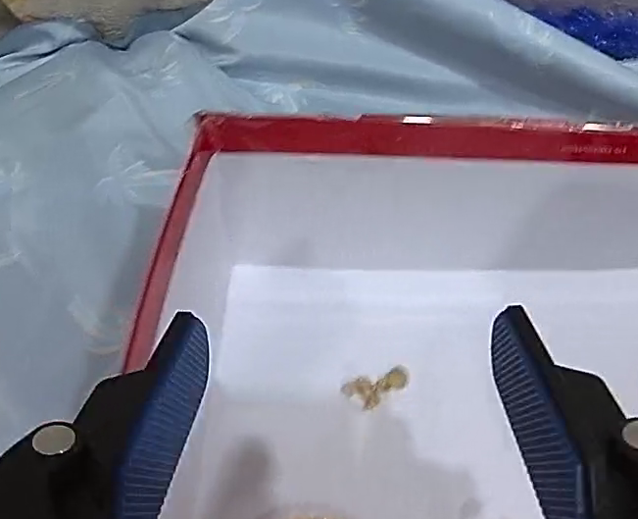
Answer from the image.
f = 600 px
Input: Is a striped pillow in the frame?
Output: No
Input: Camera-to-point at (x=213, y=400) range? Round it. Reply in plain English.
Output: The depth is 10 inches.
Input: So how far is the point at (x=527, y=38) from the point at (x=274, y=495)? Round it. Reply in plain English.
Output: Around 10 inches.
